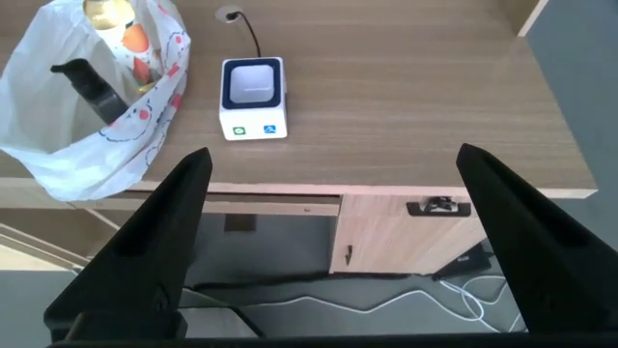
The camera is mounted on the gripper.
<question>Measure the width of the white box @ (252, 101) from the image. I need it in inches.</question>
<answer>Around 3.7 in.</answer>
